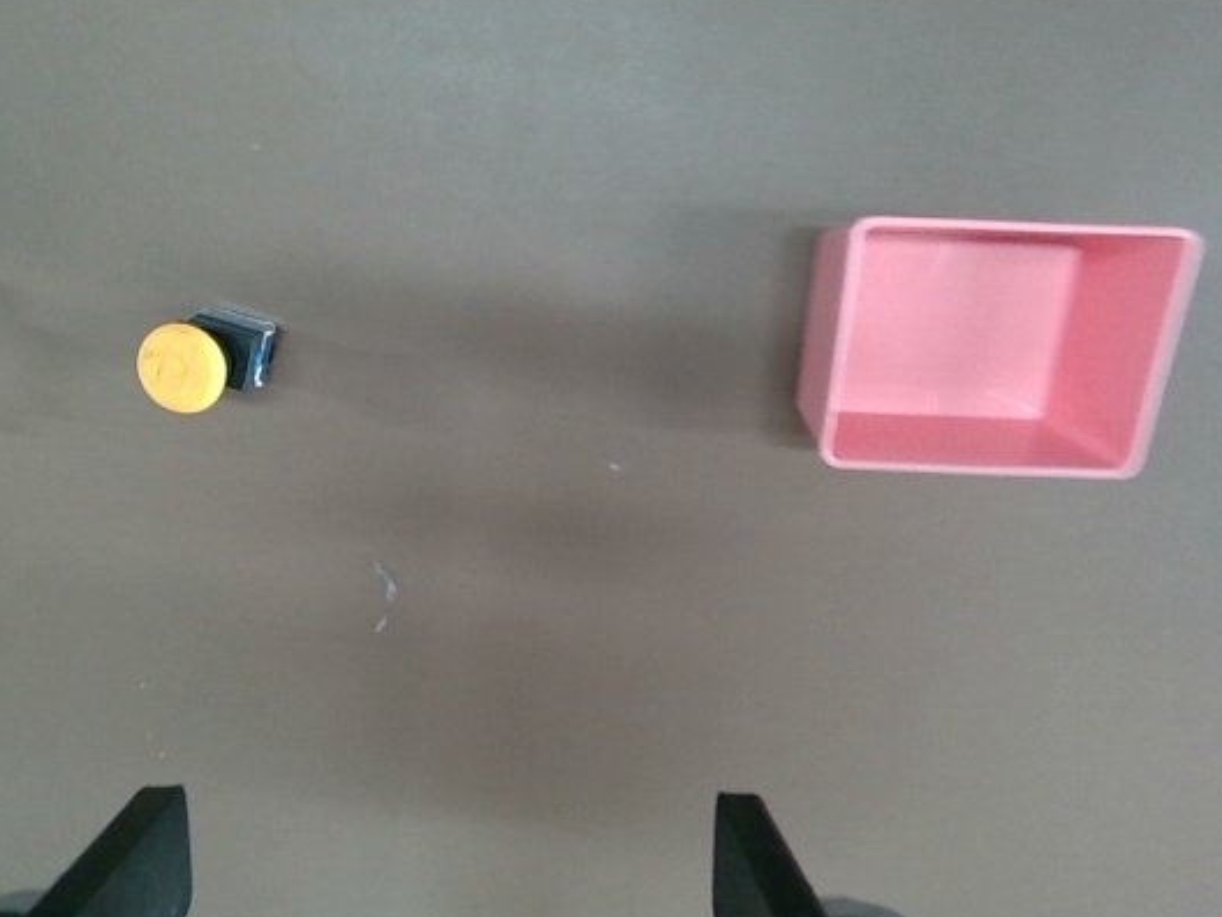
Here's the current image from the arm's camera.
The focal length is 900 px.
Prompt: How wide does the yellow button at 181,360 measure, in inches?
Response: 1.5

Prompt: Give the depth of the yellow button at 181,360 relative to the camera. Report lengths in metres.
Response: 0.384

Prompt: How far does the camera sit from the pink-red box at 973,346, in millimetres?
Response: 455

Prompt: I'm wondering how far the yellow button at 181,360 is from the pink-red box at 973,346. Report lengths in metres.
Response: 0.384

